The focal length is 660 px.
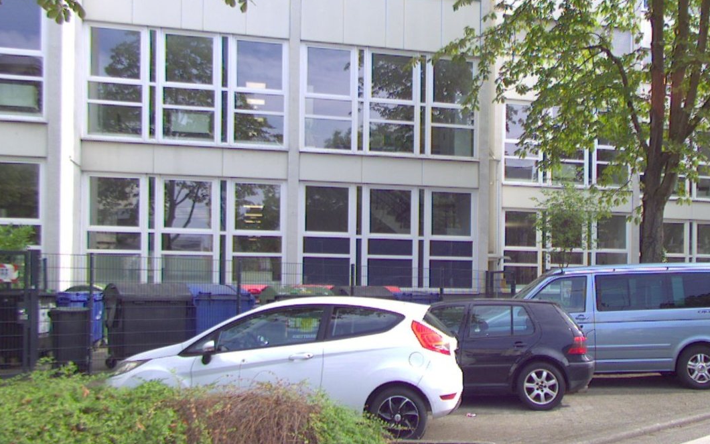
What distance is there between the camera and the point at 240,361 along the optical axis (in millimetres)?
6698

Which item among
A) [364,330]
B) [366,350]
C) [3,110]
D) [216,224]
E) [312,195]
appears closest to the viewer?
[366,350]

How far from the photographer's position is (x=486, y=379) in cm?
846

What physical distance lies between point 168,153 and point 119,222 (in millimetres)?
3965

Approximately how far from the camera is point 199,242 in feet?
66.1

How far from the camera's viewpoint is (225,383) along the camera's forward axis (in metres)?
6.49

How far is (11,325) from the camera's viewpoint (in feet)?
38.8

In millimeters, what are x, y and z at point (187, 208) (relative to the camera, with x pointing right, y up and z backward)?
(-5550, 416, -22870)

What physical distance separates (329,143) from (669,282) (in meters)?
14.3

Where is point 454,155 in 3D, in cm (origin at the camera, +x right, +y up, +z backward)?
(287, 179, -1901)

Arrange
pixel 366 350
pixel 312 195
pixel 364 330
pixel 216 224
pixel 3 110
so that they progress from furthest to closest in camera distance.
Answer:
pixel 312 195 → pixel 216 224 → pixel 3 110 → pixel 364 330 → pixel 366 350

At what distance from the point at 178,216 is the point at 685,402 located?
58.5ft

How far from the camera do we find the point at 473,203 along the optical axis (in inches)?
755

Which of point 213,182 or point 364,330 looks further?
point 213,182

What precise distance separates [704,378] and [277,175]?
11838 millimetres

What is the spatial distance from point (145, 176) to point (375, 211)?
6897 mm

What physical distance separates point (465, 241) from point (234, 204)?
7.12 m

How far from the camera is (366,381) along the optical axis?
6.47m

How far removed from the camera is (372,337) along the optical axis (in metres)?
6.61

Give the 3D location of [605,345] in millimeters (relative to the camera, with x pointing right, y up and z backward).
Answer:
(4005, -1883, -10249)

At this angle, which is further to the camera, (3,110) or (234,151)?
(234,151)

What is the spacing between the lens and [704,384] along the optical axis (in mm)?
9895
